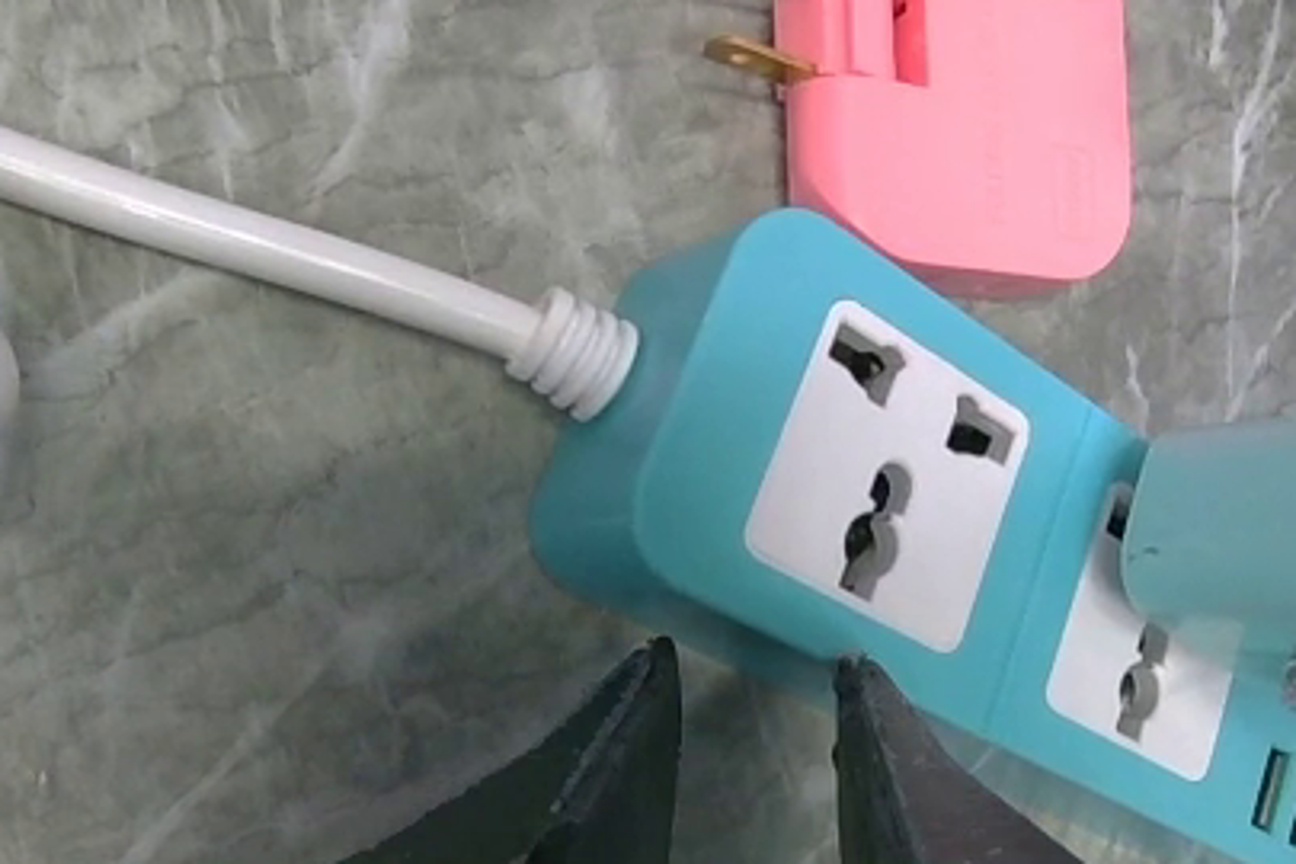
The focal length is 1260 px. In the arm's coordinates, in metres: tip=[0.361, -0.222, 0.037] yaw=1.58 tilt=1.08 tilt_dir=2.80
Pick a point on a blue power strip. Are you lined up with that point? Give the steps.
Blue power strip: pixel (676, 510)
Where the gripper would land if lowered vertically: (755, 681)
Offset right in the picture ≈ -0.016 m
Offset up in the picture ≈ 0.018 m
Picture right, in the arm's axes = (cos(yaw), sin(yaw)) = (cos(1.58), sin(1.58)) = (-0.009, 1.000)
Picture up, in the arm's axes = (-sin(yaw), cos(yaw)) = (-1.000, -0.009)
Move = offset right · picture right + offset up · picture up = -0.016 · (-0.009, 1.000) + 0.018 · (-1.000, -0.009) = (-0.018, -0.016) m
Goal = tip + move = (0.361, -0.222) + (-0.018, -0.016) = (0.343, -0.238) m
Length of the move = √((-0.018)² + (-0.016)²) = 0.024 m
Lined up (within 0.02 m)? 0.024 ≥ 0.02, so no
